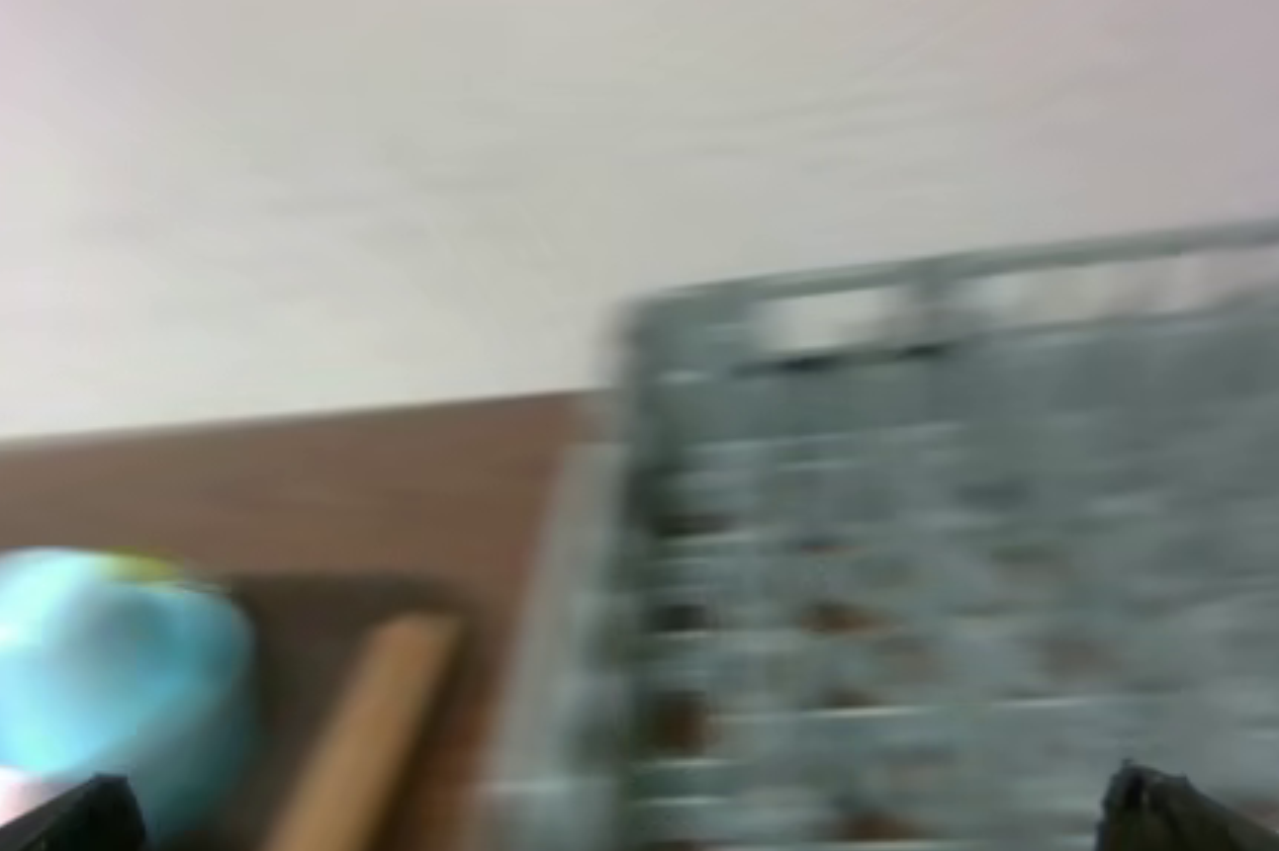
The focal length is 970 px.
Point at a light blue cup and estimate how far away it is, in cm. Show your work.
Position in the image: (81, 647)
Opposite edges: (55, 780), (117, 557)
Size in the image = sqrt((117 - 55)^2 + (780 - 557)^2) = 231 px
True size: about 8.0 cm
Depth = focal length * true size / size in the image = 970 * 8.0 / 231 = 33.6 cm
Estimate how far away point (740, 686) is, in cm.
35.6
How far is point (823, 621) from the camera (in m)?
0.383
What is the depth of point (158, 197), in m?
0.596
